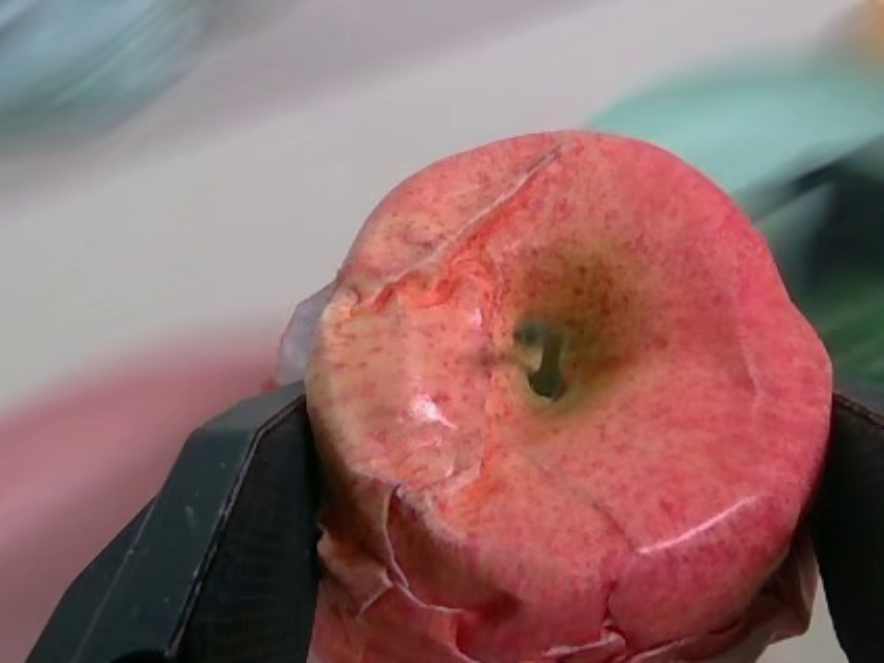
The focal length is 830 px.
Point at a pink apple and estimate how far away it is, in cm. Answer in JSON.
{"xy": [570, 376], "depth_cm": 9.7}
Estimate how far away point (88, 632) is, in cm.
6.1
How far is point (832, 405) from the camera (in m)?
0.086
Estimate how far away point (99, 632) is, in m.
0.061
